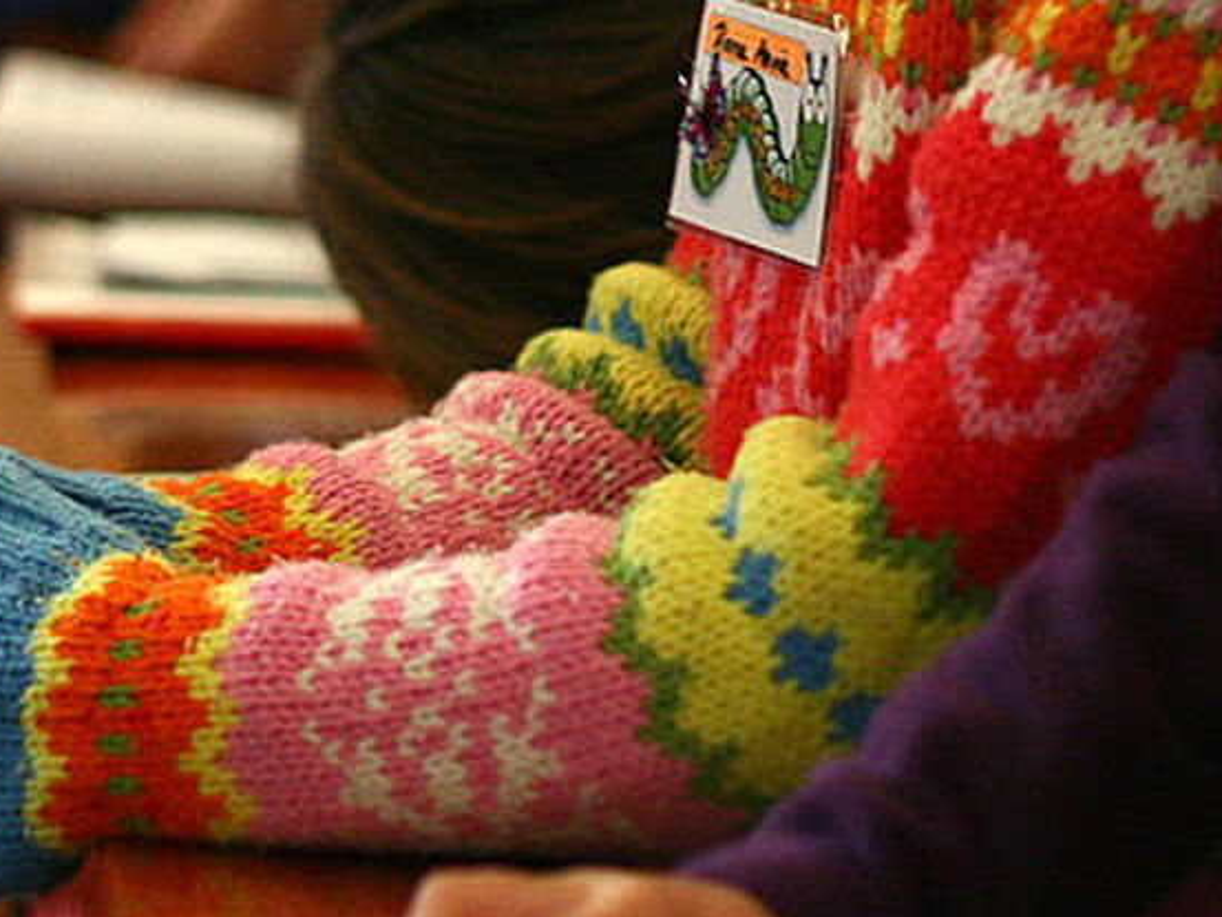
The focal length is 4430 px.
Calculate the distance from the open book at (122, 142) to the white book at (177, 281). Tell me briefly.
Roughly 0.6 ft in a straight line.
